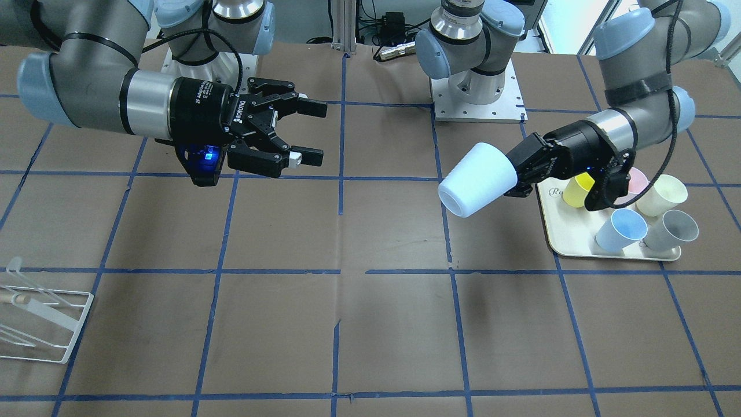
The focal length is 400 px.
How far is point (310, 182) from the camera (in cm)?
95.5
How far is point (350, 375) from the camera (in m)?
0.75
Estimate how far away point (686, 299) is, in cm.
85.9
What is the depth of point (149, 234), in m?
0.87
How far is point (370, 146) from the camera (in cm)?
102.7
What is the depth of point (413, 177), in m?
0.98
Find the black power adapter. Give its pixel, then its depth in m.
(391, 27), 2.264 m
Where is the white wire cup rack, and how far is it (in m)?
(43, 325), 0.766 m
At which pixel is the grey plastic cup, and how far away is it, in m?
(675, 228), 0.890 m
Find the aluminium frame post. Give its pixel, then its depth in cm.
(344, 11), 109.2 cm
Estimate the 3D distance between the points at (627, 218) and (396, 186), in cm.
51.2
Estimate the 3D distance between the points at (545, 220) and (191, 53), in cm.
92.6
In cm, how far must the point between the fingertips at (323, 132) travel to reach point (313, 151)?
4.9
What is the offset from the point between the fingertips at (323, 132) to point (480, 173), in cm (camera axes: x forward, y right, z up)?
1.7, 20.1, -4.9
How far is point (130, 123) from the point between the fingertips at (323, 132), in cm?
21.4
